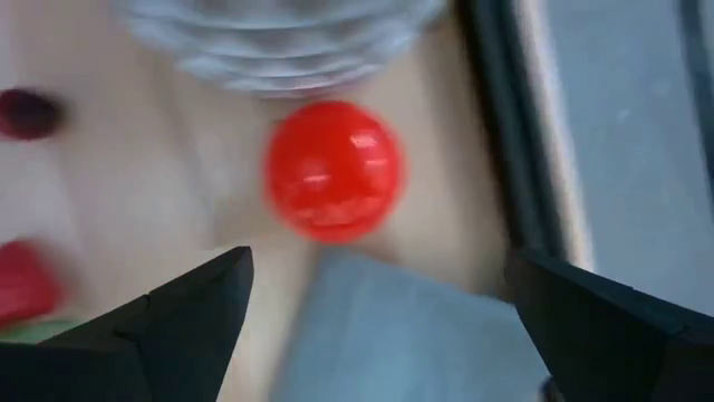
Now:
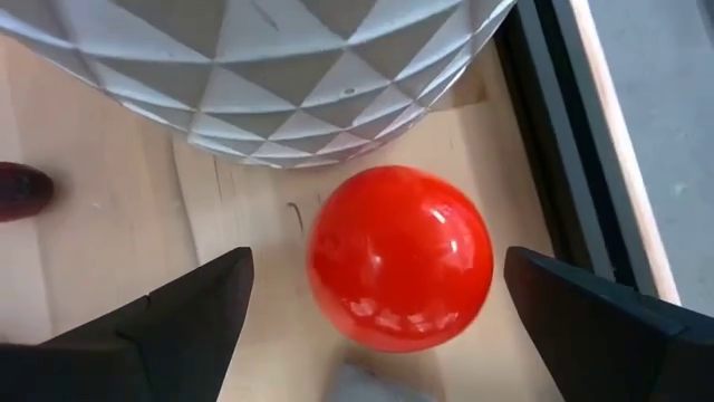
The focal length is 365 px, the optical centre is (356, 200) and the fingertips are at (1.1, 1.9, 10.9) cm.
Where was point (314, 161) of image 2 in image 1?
[287, 93]
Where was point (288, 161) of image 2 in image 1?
[265, 92]
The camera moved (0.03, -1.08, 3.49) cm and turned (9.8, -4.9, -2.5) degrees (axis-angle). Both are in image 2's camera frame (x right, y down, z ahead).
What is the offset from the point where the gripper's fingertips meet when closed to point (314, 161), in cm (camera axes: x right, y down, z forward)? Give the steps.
Same point in image 1: (287, 93)
Lens distortion: small
Without the rotation = (287, 93) rotated by (-9.8, 4.9, 2.5) degrees = (324, 157)
Disparity in x = 324 - 314 = 10 px
Pixels from centre = 324 - 356 = -32 px
Depth = (focal length · move right - pixels from centre · move ahead) / disparity = (365 · 0.03 - (-32) · 3.49) / 10 = (10.95 - (-111.68)) / 10 = 122.63 / 10 = 12.3 cm
Right of the camera = (x - centre x) · depth / focal length = (314 - 356) · 12.3 / 365 = -1.4 cm
Down from the camera = (y - centre y) · depth / focal length = (161 - 200) · 12.3 / 365 = -1.3 cm
Offset = (right, down, depth) - fingertips = (-1.4, -1.3, 12.3) - (1.1, 1.9, 10.9) = (-2.5, -3.2, 1.4) cm
If I closed now, would that point be between the fingertips? no
